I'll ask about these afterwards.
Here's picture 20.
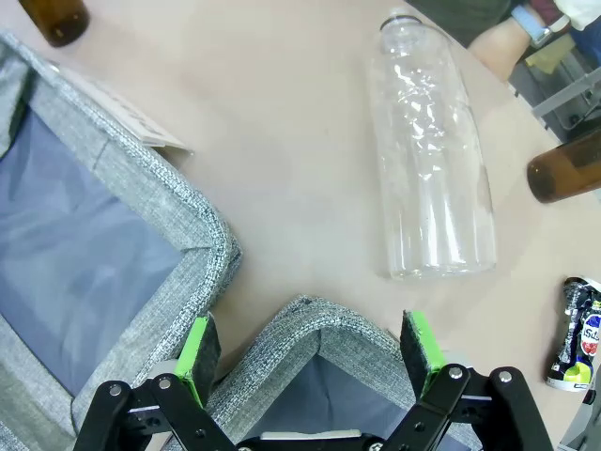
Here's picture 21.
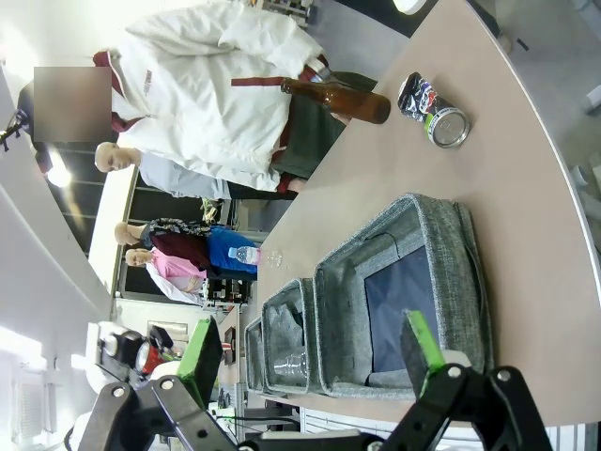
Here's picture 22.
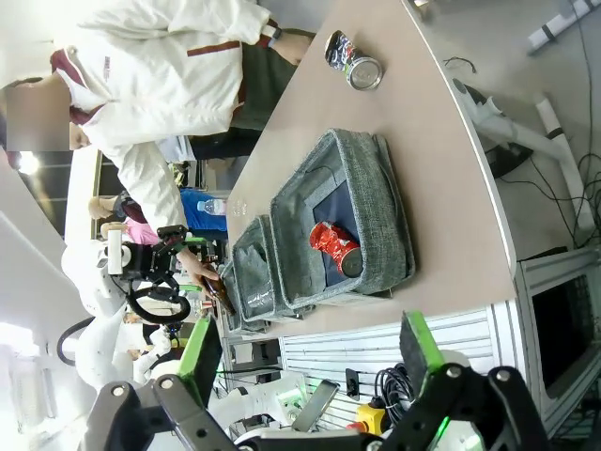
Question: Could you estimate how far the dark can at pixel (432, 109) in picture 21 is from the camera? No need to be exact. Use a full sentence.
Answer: Looking through the camera, the dark can at pixel (432, 109) in picture 21 is about 387 mm away.

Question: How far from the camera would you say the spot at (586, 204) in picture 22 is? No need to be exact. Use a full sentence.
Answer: The spot at (586, 204) in picture 22 has a depth from the camera of 861 mm.

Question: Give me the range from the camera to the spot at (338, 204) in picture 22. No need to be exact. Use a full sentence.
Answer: The distance from the camera to the spot at (338, 204) in picture 22 comes out to 594 mm.

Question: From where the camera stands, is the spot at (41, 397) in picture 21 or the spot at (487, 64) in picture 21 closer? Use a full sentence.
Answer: Comparing how far the spot at (41, 397) in picture 21 and the spot at (487, 64) in picture 21 are from the camera, the nearer is the spot at (487, 64) in picture 21.

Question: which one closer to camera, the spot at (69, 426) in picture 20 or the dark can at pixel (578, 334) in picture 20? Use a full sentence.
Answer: Between the dark can at pixel (578, 334) in picture 20 and the spot at (69, 426) in picture 20, the nearer to the camera turns out to be the spot at (69, 426) in picture 20.

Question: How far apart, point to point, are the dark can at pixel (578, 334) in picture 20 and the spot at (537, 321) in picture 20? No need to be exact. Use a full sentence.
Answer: A string stretched from the dark can at pixel (578, 334) in picture 20 to the spot at (537, 321) in picture 20 would measure 53 mm.

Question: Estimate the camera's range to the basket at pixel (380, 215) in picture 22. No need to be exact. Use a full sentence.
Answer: The z-distance from the camera to the basket at pixel (380, 215) in picture 22 is 415 mm.

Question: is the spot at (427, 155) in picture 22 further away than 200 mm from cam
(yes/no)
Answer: Yes.

